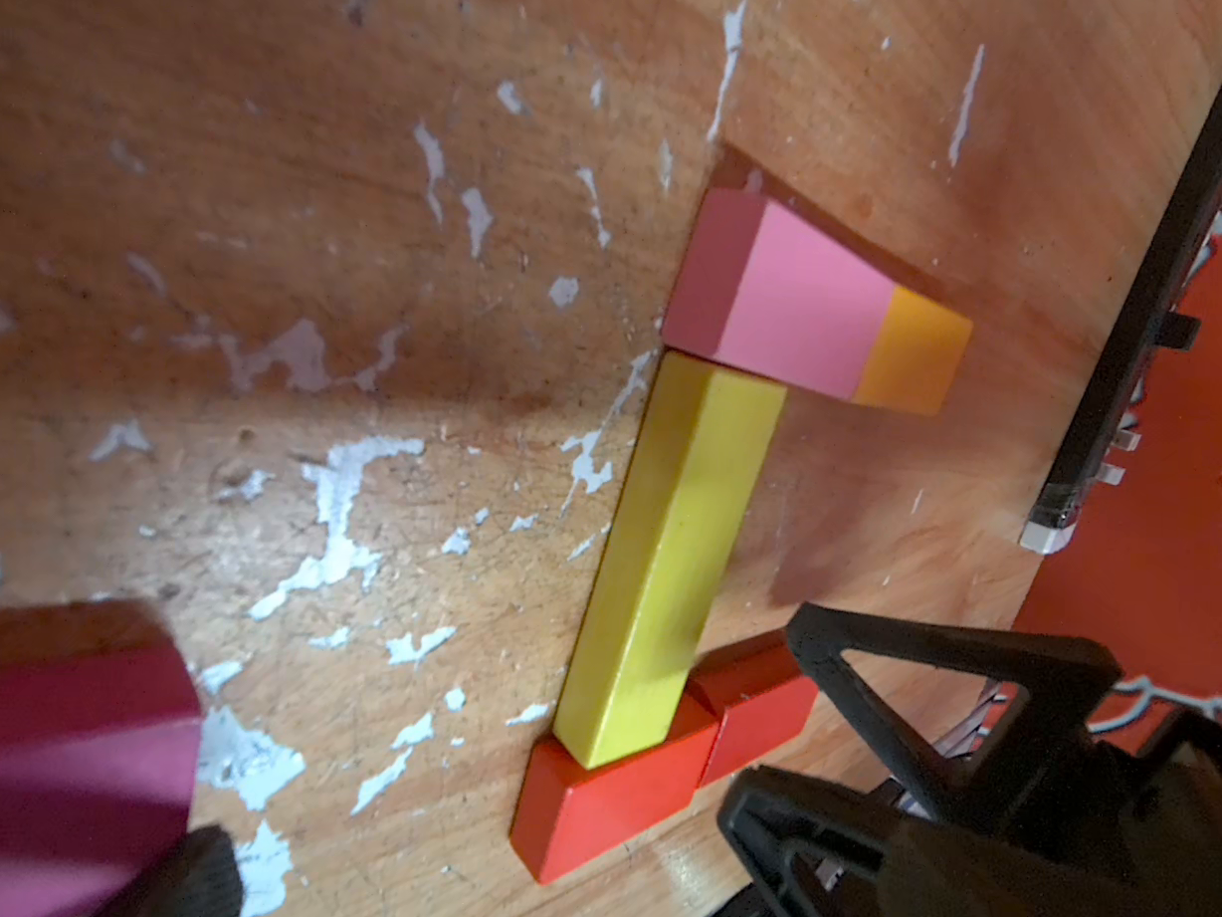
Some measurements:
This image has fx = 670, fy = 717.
**Question:** Camera-to-orange block at column 584, row 810 range?
(A) 0.076 m
(B) 0.158 m
(C) 0.325 m
(D) 0.037 m
**Answer:** (B)

**Question:** Which one is closer to the lens, the red block at column 756, row 694 or the long yellow block at column 711, row 416, in this image?
(A) the red block
(B) the long yellow block
**Answer:** (B)

**Question:** The long yellow block at column 711, row 416: how long?
(A) 0.019 m
(B) 0.088 m
(C) 0.053 m
(D) 0.032 m
**Answer:** (B)

